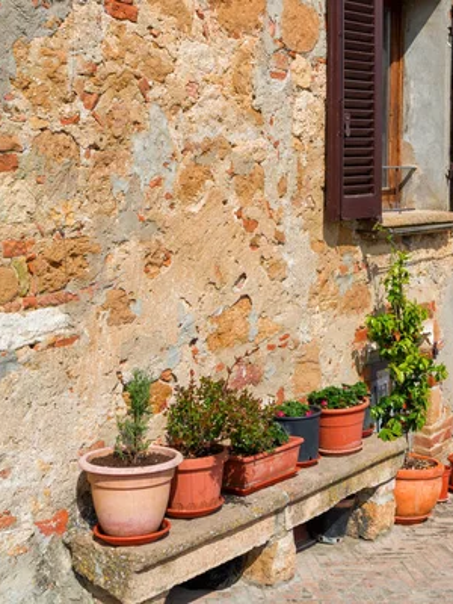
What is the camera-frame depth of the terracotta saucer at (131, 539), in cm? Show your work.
Opposite edges: (93, 536), (170, 529)
Real size parallel to the image plane ≈ 32.4 cm
Apparent size = √((170 − 93)² + (536 − 529)²) = 77 px
Focal length ≈ 1000 px
Distance from the camera = focal length × real size / apparent size = 1000 × 32.4 / 77 = 420.8 cm
